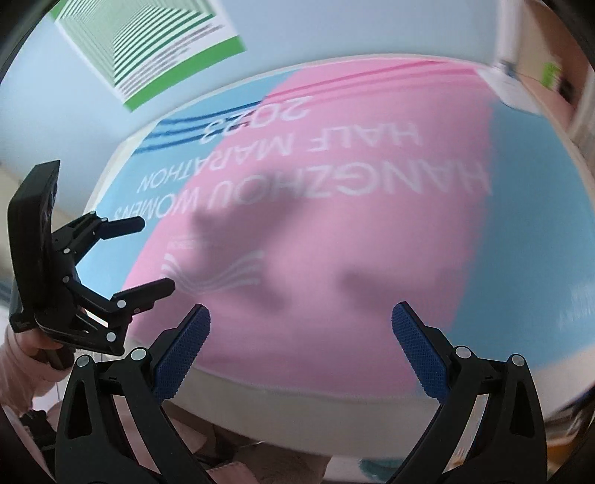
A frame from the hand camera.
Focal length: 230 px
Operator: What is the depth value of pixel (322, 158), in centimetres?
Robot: About 27.2 cm.
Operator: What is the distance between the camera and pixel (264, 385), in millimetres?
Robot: 186 mm, roughly.
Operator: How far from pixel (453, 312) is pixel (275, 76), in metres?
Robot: Close to 0.544 m.
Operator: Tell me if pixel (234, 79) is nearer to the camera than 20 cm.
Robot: No.
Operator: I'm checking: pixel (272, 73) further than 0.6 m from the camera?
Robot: No.
